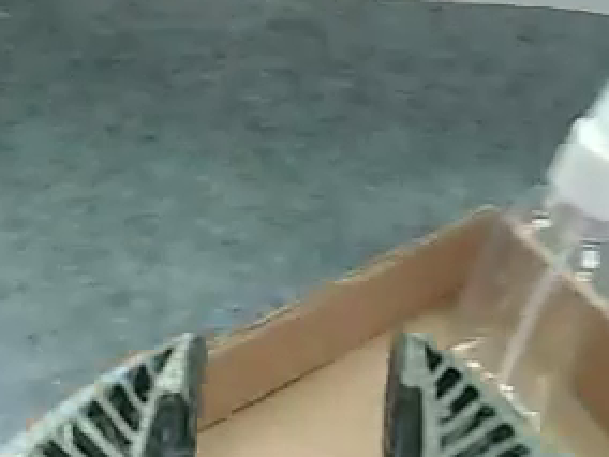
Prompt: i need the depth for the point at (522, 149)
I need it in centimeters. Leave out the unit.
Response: 39.8

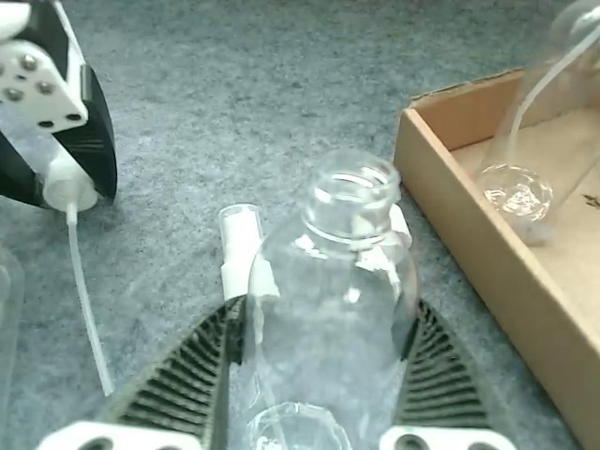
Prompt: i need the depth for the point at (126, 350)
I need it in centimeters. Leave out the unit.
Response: 17.4

